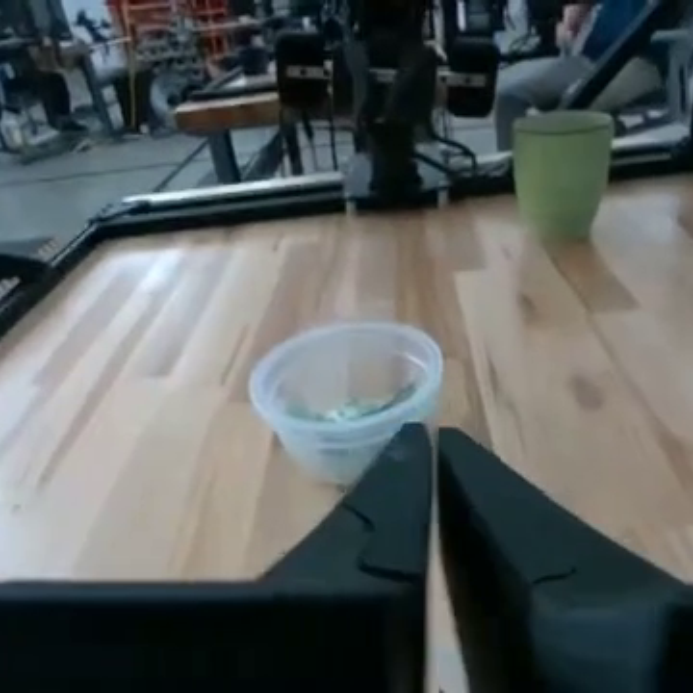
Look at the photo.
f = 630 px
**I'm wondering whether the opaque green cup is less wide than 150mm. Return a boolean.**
True

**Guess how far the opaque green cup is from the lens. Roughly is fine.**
Looks like 540mm.

